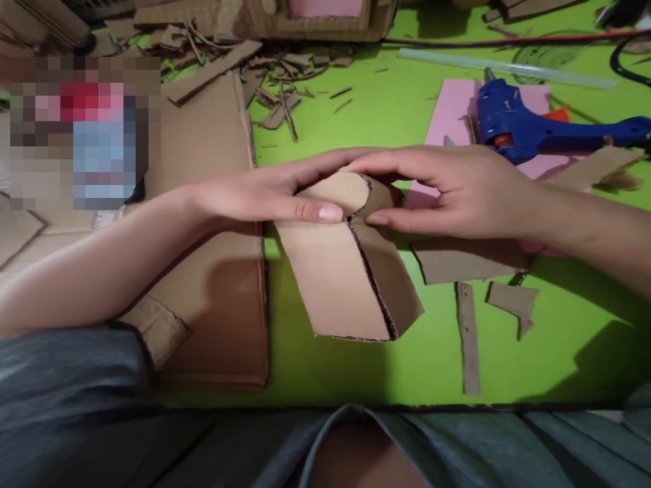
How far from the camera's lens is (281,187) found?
0.480 feet

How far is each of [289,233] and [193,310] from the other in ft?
0.505

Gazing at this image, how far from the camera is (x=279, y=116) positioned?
0.226 metres

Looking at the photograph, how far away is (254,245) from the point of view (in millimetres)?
210

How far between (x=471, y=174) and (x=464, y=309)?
0.160 metres

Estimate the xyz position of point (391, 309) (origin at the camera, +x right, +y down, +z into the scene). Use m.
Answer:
(0.038, 0.051, 0.130)

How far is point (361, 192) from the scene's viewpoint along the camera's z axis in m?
0.123

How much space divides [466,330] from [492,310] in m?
0.033

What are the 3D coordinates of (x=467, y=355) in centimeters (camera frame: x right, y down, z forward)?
(12.3, 12.9, 19.7)

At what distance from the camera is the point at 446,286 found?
0.207 m

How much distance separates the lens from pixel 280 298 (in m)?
0.212

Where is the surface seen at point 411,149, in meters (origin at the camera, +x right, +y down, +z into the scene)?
(0.046, -0.068, 0.117)

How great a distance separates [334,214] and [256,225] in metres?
0.115

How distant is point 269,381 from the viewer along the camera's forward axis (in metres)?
0.198

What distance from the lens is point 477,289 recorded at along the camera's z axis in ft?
0.665

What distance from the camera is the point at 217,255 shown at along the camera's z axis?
0.213 metres
